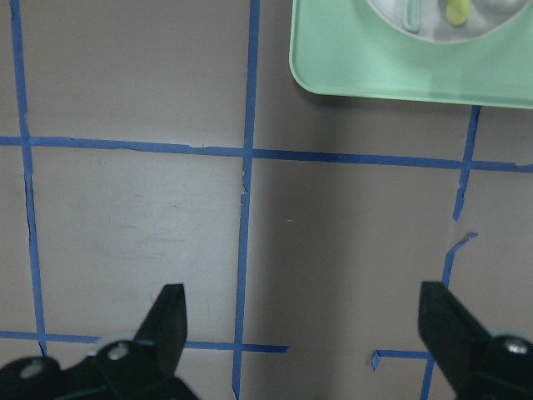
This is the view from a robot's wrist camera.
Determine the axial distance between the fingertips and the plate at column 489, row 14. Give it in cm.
around 26.5 centimeters

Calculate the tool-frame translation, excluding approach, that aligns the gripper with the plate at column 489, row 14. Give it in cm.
right: 19.4 centimeters, up: 16.9 centimeters

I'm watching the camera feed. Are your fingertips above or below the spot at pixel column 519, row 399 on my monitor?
above

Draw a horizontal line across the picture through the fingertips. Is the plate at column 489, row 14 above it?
yes

